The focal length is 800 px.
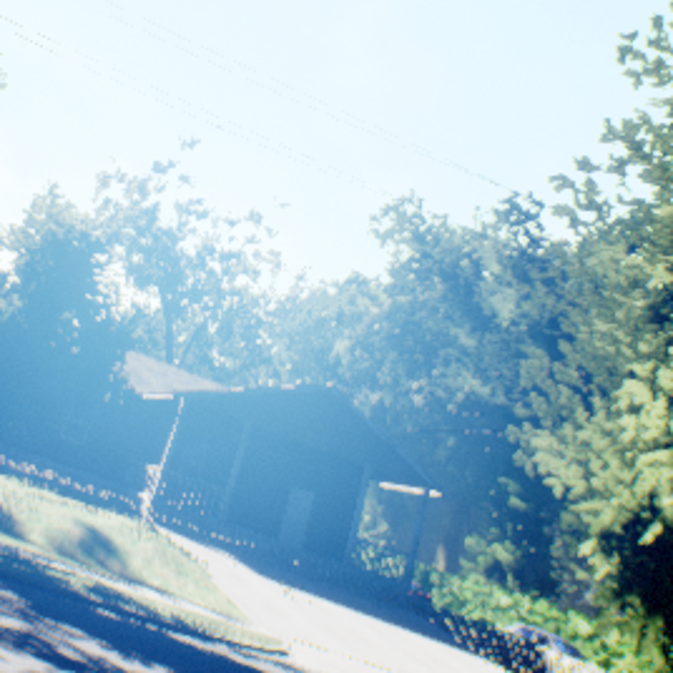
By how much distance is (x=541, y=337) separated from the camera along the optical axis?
78381 mm

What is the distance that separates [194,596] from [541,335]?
2407 inches

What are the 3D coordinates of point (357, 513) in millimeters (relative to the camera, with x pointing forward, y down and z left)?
(31680, 6058, -446)

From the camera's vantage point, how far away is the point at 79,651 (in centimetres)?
1009

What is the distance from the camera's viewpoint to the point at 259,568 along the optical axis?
89.7 feet

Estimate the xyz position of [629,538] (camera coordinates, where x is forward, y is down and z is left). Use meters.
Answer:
(6.66, 1.34, -2.01)

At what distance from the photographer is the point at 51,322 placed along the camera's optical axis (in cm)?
1397

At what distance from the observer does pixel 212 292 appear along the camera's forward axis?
66175 mm

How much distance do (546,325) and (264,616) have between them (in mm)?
63881

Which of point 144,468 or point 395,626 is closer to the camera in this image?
point 395,626

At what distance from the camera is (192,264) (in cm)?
6193

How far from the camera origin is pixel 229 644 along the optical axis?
49.1 feet

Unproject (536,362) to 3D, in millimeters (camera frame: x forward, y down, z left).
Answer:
(7307, 137, -1597)

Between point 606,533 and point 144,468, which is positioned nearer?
point 606,533

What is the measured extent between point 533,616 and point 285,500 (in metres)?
23.8

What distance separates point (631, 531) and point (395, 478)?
27.0 metres

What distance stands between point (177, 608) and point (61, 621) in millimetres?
4858

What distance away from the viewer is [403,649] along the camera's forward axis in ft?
77.1

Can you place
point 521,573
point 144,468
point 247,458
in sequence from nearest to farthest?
1. point 144,468
2. point 247,458
3. point 521,573

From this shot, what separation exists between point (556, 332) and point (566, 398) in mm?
68773

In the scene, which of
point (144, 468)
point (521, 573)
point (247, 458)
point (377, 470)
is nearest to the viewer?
point (144, 468)

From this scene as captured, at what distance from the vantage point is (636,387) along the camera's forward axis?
18.6 feet

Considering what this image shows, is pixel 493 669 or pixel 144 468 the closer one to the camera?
pixel 493 669
